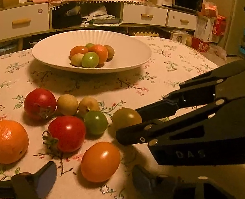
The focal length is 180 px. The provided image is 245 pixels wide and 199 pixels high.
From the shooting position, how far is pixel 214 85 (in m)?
0.146

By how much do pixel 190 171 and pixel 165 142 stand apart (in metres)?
0.081

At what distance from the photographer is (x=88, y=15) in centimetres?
120.1

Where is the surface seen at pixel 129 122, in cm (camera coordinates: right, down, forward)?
(0.8, 2.3, 18.5)

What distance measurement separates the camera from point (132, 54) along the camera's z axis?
1.103ft

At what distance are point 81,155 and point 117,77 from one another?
0.166 m

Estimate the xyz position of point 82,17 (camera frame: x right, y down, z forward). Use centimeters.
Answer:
(-26.3, -59.8, 118.1)

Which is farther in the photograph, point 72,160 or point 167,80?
point 167,80

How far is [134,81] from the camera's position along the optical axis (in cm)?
29.5

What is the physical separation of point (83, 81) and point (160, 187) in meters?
0.221

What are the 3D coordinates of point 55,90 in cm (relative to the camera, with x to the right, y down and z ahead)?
(-9.7, -1.5, 24.9)

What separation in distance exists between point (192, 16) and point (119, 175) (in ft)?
6.296

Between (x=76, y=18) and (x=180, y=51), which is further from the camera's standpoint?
(x=76, y=18)

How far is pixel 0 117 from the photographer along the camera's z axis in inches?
7.46

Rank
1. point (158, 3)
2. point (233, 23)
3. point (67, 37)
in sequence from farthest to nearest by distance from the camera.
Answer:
1. point (233, 23)
2. point (158, 3)
3. point (67, 37)

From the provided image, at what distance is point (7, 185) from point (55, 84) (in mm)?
208

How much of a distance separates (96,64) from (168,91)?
123mm

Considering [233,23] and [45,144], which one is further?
[233,23]

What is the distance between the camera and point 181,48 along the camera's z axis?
51.0cm

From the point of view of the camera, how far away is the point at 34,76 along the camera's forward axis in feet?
0.893

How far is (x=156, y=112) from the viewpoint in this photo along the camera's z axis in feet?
0.617

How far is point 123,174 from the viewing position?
0.509ft

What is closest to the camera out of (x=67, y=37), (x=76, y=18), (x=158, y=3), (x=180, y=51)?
(x=67, y=37)
